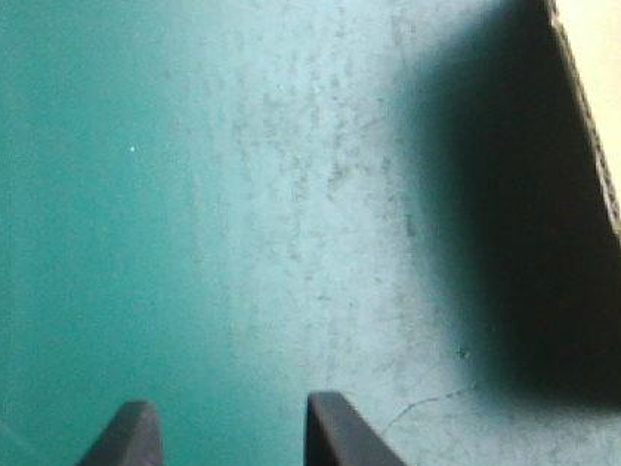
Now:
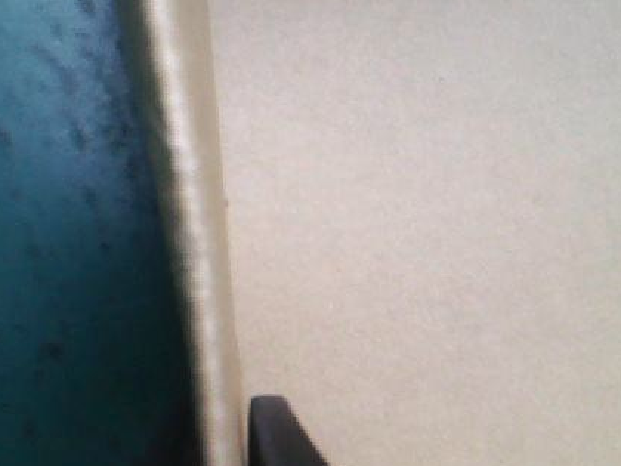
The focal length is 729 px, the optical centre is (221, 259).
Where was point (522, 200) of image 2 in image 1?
out of view
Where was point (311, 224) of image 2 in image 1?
out of view
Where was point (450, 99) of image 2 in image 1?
out of view
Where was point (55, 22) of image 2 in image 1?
out of view
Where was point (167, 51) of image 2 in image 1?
out of view
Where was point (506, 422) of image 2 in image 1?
out of view
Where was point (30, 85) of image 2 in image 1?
out of view
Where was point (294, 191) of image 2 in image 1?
out of view
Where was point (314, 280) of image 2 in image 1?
out of view
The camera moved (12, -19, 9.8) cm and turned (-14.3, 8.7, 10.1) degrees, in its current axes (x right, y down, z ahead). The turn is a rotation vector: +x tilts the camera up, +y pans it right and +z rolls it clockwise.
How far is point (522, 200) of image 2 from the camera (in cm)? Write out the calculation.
In image 1: out of view, so can't triangulate
Depth by eye ~ 17.5 cm
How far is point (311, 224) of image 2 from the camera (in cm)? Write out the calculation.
In image 1: out of view, so can't triangulate
Depth by eye ~ 17.2 cm
